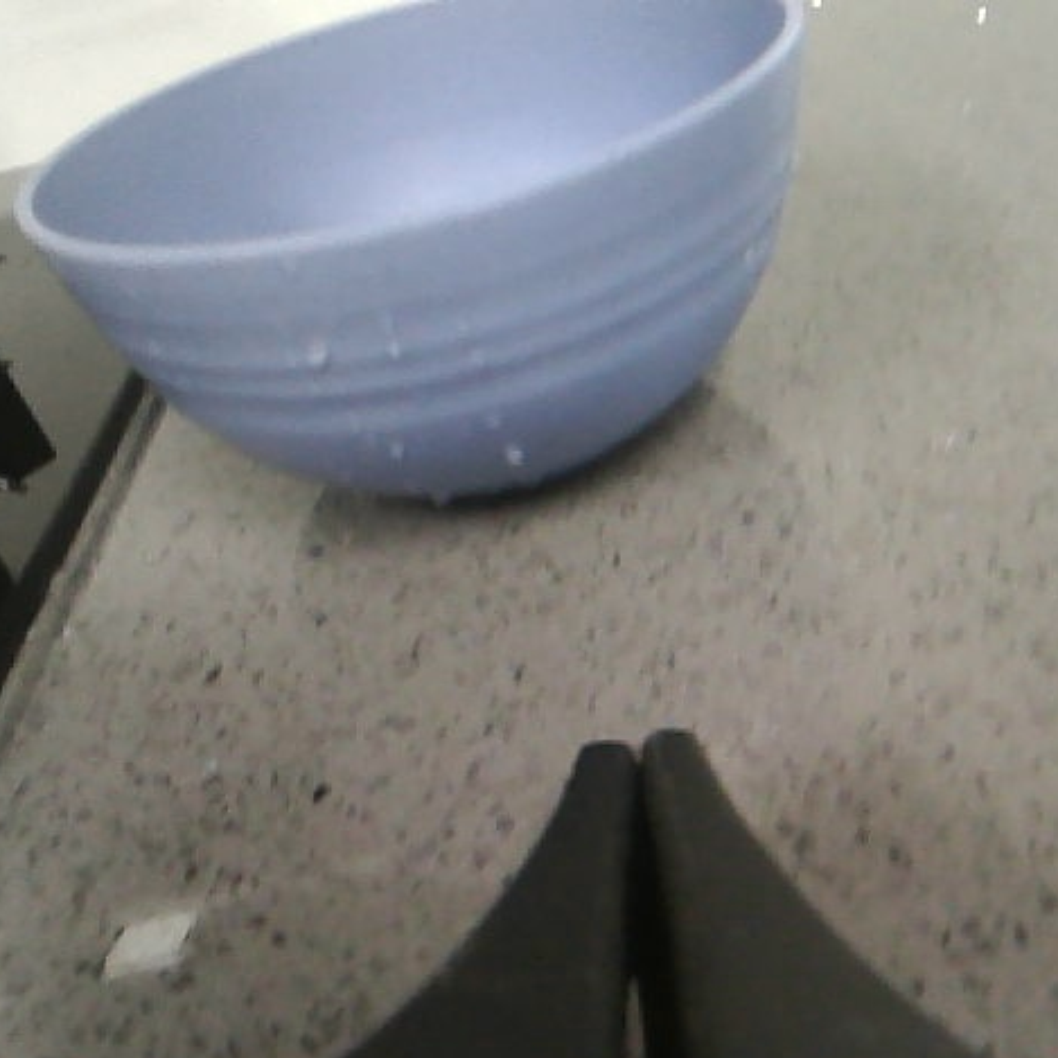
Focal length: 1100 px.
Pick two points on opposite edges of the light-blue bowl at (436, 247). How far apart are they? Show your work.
True size ≈ 12.4 cm
Edges: (39, 250), (772, 250)
Apparent size = 772 - 39 = 733 px
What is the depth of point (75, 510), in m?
0.253
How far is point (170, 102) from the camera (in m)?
0.246
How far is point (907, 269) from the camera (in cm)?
28.0
